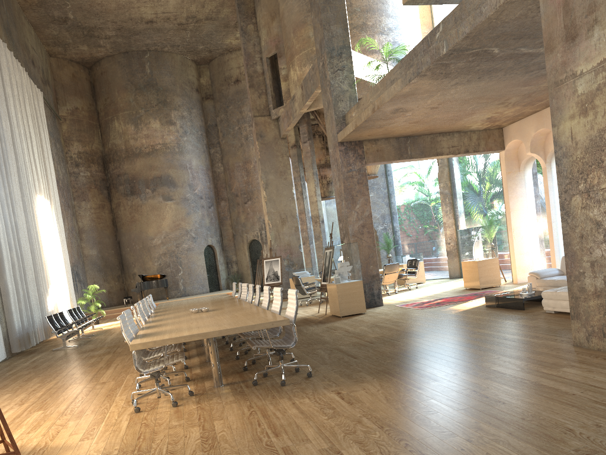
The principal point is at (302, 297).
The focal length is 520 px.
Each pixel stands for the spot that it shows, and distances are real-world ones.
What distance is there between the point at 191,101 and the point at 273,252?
10.7m

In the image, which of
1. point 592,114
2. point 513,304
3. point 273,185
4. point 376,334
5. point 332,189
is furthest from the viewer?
point 332,189

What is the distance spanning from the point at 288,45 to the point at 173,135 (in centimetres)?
968

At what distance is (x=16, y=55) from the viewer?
16933 millimetres

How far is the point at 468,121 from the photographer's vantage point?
1145 cm

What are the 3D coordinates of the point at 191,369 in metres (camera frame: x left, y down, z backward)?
(1.59, 1.03, -7.43)

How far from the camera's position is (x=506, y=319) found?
8.03 m

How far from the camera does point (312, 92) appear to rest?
1401 cm

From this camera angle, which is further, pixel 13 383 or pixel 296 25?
pixel 296 25

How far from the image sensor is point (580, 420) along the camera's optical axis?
3580 mm

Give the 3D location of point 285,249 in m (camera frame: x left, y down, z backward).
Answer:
(0.63, -1.73, -18.71)

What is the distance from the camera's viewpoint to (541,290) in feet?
32.5

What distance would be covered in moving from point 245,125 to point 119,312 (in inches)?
419

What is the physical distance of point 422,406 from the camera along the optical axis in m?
4.36

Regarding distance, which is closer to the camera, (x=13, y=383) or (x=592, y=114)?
(x=592, y=114)

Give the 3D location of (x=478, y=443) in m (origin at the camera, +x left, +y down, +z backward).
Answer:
(-1.16, 0.96, -3.42)

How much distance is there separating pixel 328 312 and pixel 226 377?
6.06m

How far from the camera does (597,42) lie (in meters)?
4.85

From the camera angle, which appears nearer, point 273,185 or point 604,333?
point 604,333

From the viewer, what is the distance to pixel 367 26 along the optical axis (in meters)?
14.7

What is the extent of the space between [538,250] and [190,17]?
23.5 m

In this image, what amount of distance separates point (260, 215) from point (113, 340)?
13.7m

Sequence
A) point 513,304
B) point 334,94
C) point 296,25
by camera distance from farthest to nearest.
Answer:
1. point 296,25
2. point 334,94
3. point 513,304
